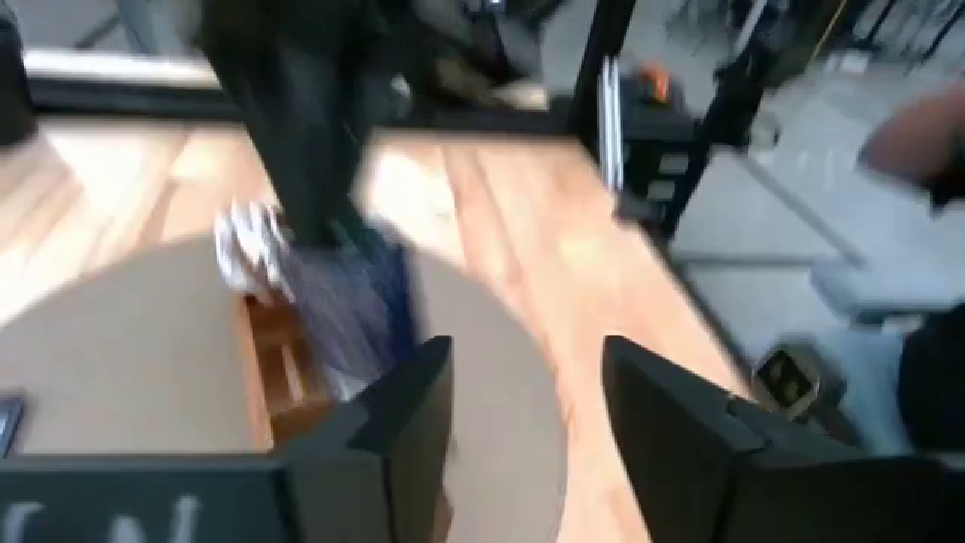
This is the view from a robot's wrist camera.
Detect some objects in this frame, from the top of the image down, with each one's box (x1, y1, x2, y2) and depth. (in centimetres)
1. white crumpled wrapper: [214, 202, 293, 305], 30.1 cm
2. round gray mat: [412, 253, 567, 543], 29.7 cm
3. brown wooden box: [238, 296, 452, 543], 30.4 cm

